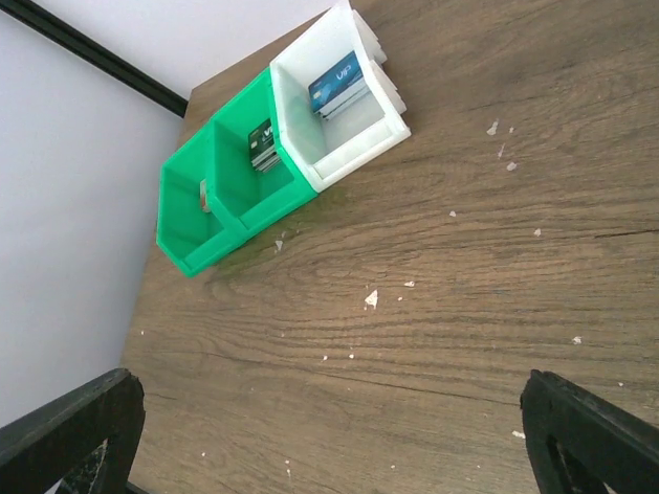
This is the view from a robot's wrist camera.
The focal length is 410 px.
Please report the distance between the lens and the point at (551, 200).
32.4 centimeters or so.

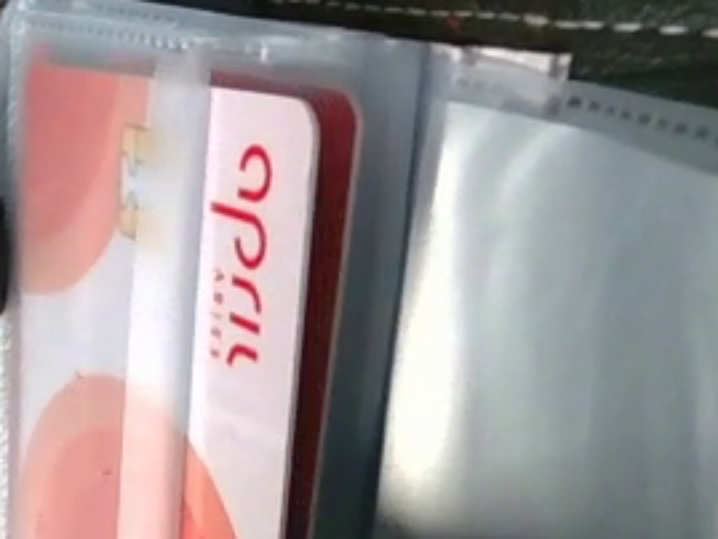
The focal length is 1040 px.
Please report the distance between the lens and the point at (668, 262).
7.5 centimeters or so.

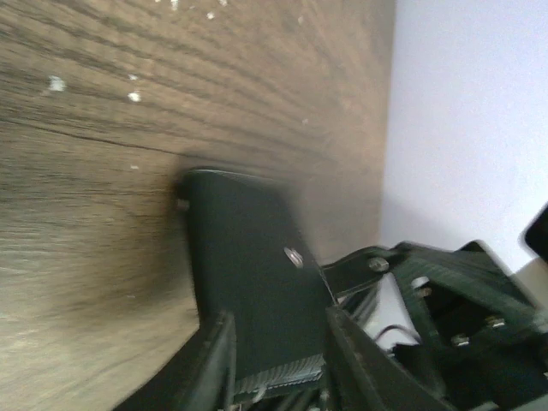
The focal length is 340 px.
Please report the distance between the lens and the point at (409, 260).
17.1 centimeters or so.

